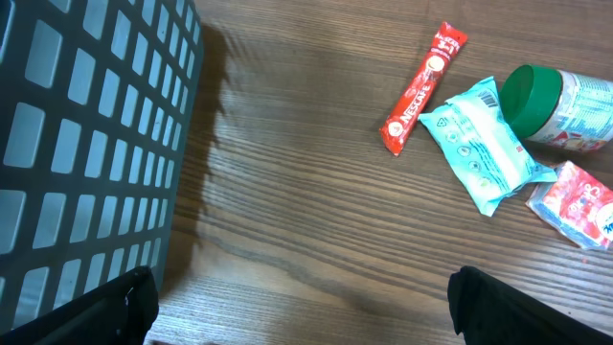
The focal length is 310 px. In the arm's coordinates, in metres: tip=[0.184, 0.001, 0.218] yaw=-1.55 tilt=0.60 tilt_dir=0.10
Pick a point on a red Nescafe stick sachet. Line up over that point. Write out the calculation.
Red Nescafe stick sachet: pixel (450, 38)
Going straight down, the gripper lands at: (317, 236)
Offset right in the picture ~ 0.143 m
Offset up in the picture ~ 0.211 m
Picture right, in the arm's axes = (cos(yaw), sin(yaw)) = (cos(-1.55), sin(-1.55)) = (0.021, -1.000)
Picture up, in the arm's axes = (-sin(yaw), cos(yaw)) = (1.000, 0.021)
Move = offset right * picture right + offset up * picture up = 0.143 * (0.021, -1.000) + 0.211 * (1.000, 0.021) = (0.214, -0.139) m
New position = tip + move = (0.184, 0.001) + (0.214, -0.139) = (0.398, -0.138) m
Distance to move = sqrt(0.214**2 + (-0.139)**2) = 0.255 m
Already lined up (within 0.02 m)? 0.255 >= 0.02, so no
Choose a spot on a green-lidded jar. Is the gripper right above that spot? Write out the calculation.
Green-lidded jar: pixel (556, 102)
Going straight down, the gripper lands at: (317, 236)
Offset right in the picture ~ 0.208 m
Offset up in the picture ~ 0.119 m
Picture right, in the arm's axes = (cos(yaw), sin(yaw)) = (cos(-1.55), sin(-1.55)) = (0.021, -1.000)
Picture up, in the arm's axes = (-sin(yaw), cos(yaw)) = (1.000, 0.021)
Move = offset right * picture right + offset up * picture up = 0.208 * (0.021, -1.000) + 0.119 * (1.000, 0.021) = (0.123, -0.206) m
New position = tip + move = (0.184, 0.001) + (0.123, -0.206) = (0.307, -0.205) m
Distance to move = sqrt(0.123**2 + (-0.206)**2) = 0.240 m
Lined up (within 0.02 m)? 0.240 >= 0.02, so no
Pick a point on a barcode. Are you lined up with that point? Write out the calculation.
Barcode: pixel (486, 96)
Going straight down, the gripper lands at: (317, 236)
Offset right in the picture ~ 0.165 m
Offset up in the picture ~ 0.138 m
Picture right, in the arm's axes = (cos(yaw), sin(yaw)) = (cos(-1.55), sin(-1.55)) = (0.021, -1.000)
Picture up, in the arm's axes = (-sin(yaw), cos(yaw)) = (1.000, 0.021)
Move = offset right * picture right + offset up * picture up = 0.165 * (0.021, -1.000) + 0.138 * (1.000, 0.021) = (0.141, -0.162) m
New position = tip + move = (0.184, 0.001) + (0.141, -0.162) = (0.325, -0.161) m
Distance to move = sqrt(0.141**2 + (-0.162)**2) = 0.215 m
Lined up (within 0.02 m)? 0.215 >= 0.02, so no
